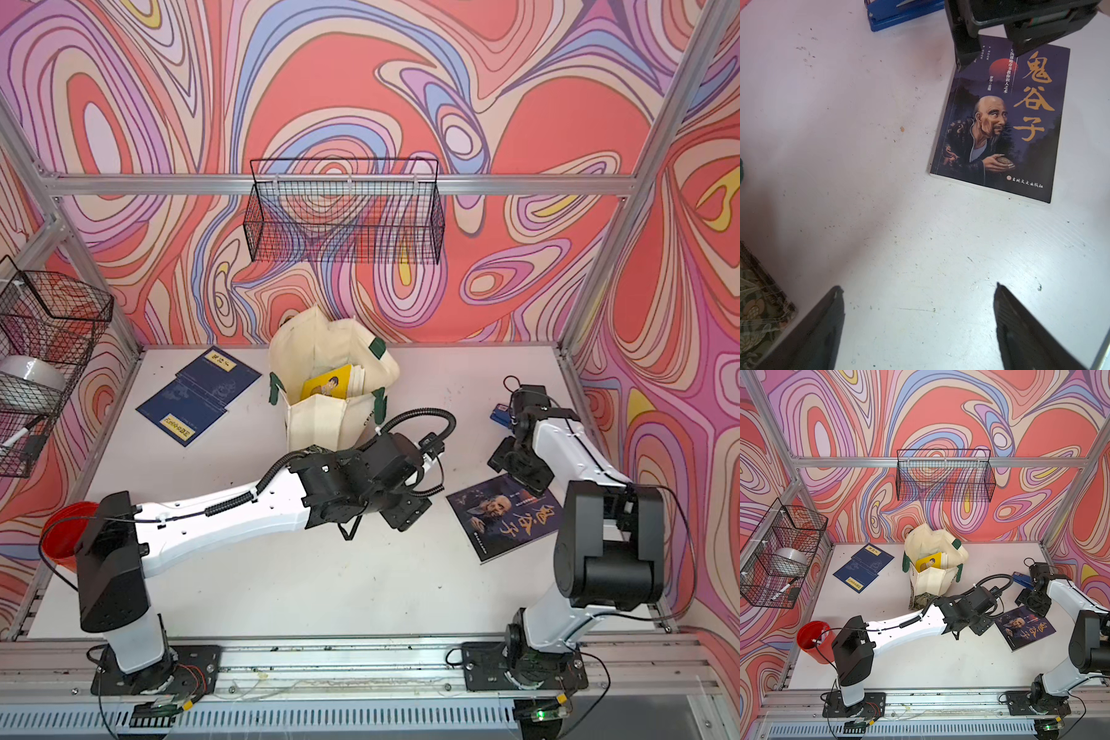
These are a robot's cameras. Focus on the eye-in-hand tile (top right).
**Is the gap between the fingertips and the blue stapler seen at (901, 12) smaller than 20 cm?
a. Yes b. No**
b. No

